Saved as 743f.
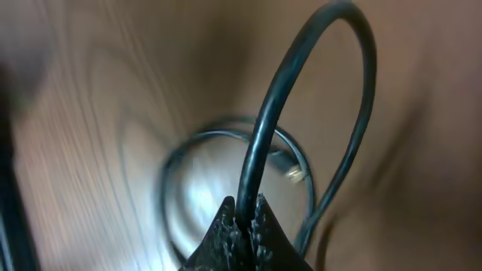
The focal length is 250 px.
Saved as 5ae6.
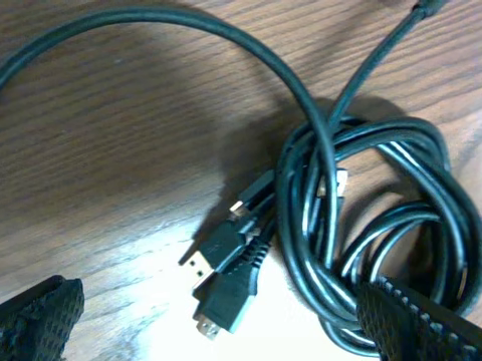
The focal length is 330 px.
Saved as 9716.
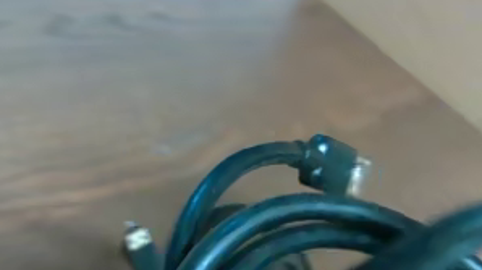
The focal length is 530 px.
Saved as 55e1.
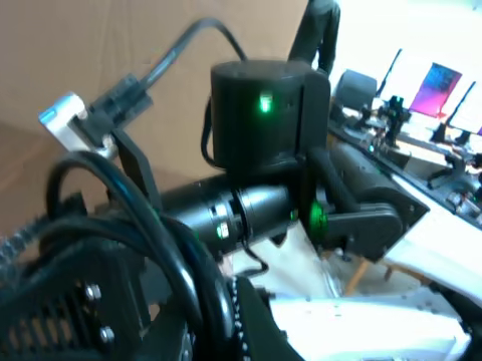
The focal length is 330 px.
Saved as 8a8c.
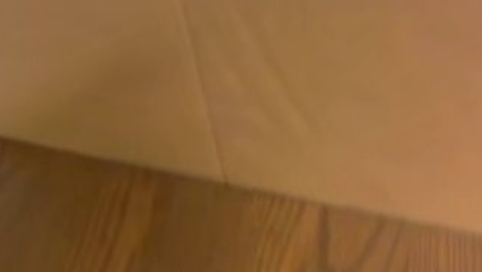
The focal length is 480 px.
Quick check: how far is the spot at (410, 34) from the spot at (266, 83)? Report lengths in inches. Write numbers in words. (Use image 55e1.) one hundred sixty-one inches
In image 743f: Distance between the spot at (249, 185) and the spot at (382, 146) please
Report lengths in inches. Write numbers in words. six inches
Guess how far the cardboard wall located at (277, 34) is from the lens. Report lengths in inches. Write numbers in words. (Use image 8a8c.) fifteen inches
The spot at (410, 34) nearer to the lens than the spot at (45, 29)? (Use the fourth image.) no
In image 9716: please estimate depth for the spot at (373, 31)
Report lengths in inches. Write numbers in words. thirty-eight inches
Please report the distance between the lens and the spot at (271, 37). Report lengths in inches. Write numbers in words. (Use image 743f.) ten inches
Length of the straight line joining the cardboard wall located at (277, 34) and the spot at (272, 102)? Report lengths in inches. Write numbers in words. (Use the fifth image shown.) three inches
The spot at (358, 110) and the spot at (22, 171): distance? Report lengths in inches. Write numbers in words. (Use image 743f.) fifteen inches
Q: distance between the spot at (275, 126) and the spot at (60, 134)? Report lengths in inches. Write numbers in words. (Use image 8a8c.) twelve inches
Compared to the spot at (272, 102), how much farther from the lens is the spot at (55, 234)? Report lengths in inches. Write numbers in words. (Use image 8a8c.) five inches
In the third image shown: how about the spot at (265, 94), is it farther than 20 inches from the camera yes
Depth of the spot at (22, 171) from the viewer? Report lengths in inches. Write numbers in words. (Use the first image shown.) twelve inches
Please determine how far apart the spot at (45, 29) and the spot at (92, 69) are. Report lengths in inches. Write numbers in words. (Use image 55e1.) five inches
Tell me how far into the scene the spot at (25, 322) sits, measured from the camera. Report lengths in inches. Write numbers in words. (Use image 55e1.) five inches
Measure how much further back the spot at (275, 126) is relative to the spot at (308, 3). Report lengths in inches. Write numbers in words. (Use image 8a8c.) five inches
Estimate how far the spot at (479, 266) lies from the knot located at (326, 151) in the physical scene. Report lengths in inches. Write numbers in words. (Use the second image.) four inches
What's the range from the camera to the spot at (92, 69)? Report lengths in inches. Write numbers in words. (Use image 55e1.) twenty-nine inches
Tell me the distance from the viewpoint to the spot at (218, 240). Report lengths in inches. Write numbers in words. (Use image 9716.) four inches
